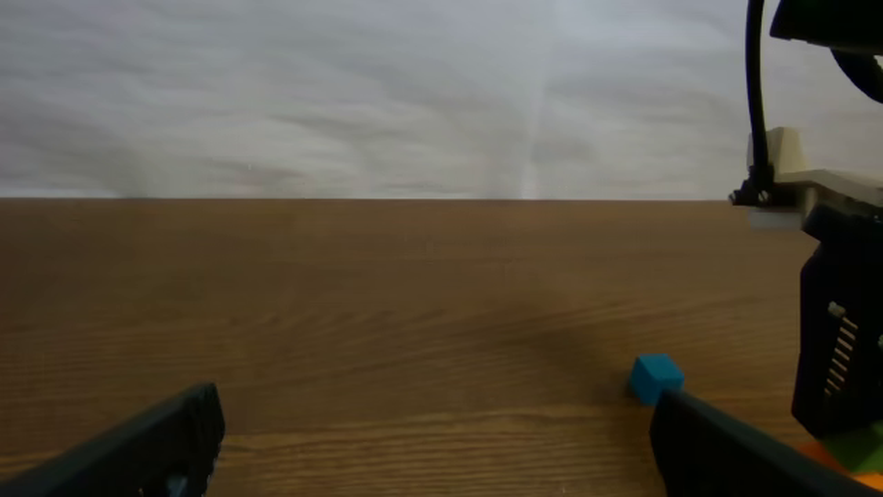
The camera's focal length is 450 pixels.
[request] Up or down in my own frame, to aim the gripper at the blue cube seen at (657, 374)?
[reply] Down.
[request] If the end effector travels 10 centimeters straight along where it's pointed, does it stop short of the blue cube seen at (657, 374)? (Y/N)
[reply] Y.
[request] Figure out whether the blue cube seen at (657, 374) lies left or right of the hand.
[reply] Right.
